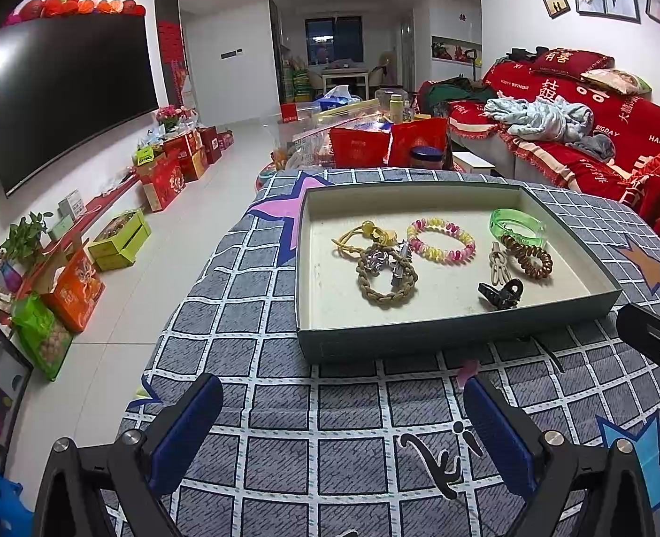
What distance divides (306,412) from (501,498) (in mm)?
130

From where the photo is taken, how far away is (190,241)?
1.461 meters

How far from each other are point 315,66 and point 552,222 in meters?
5.876

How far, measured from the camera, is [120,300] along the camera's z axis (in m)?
1.131

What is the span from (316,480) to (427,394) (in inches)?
3.38

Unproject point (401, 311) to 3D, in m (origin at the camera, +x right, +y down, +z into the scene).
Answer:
(0.055, 0.033, 0.216)

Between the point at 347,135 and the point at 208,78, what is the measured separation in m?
4.377

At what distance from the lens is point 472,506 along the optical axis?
10.1cm

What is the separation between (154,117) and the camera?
2.277 meters

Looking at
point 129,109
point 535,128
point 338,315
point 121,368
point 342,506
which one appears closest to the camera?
point 342,506

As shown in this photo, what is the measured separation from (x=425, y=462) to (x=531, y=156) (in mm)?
1547

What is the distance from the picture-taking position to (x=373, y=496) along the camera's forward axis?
117 mm

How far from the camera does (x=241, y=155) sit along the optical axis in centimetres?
266.9

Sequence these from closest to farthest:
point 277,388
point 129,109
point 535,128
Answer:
point 277,388 < point 535,128 < point 129,109

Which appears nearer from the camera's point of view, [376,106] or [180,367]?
[180,367]

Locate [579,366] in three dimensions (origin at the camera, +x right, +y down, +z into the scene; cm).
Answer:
(19.5, 7.2, 15.3)

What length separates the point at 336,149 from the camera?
750 mm

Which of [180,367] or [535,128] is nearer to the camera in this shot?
[180,367]

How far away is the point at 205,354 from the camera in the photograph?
202 mm

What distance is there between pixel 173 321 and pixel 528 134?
166.6cm

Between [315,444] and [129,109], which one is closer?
[315,444]

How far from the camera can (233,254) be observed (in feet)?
0.963

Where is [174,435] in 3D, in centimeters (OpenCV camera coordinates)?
(-4.6, 4.7, 6.5)
